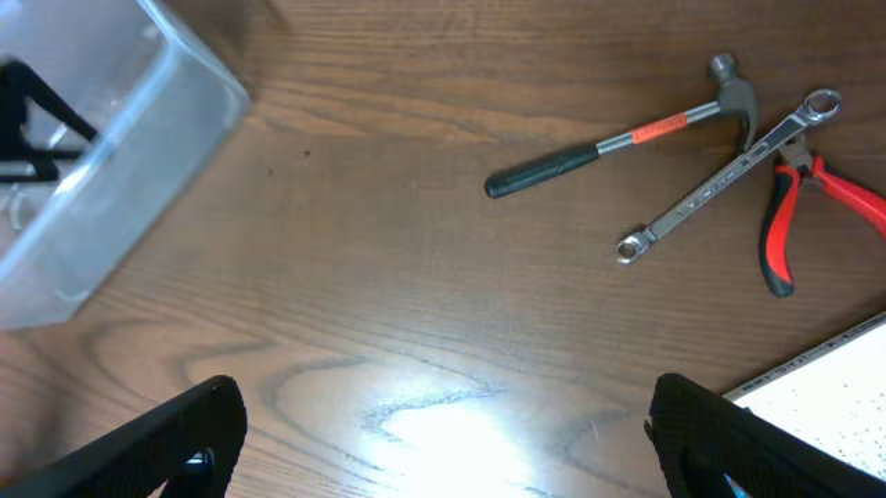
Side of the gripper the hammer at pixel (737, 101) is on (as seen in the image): right
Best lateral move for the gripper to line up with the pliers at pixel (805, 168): right.
